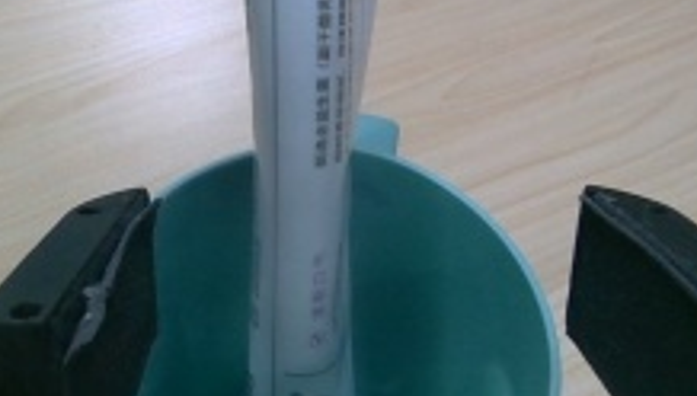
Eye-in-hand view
<question>Quick one: depth of the tube @ column 305, row 205, in centimetres?</question>
<answer>12 cm</answer>
<question>Quick one: depth of point column 532, row 314, in centimetres?</question>
<answer>14 cm</answer>
<question>Quick one: depth of the cup @ column 452, row 336, in centimetres?</question>
<answer>17 cm</answer>
<question>Quick one: depth of point column 382, row 365, in centimetres?</question>
<answer>20 cm</answer>
<question>Quick one: depth of point column 151, row 119, in centimetres?</question>
<answer>29 cm</answer>
<question>Quick one: depth of point column 407, row 97, in centimetres?</question>
<answer>32 cm</answer>
<question>Please report the distance between the lens and point column 289, row 314. I need it in centimetres.</question>
<answer>13 cm</answer>
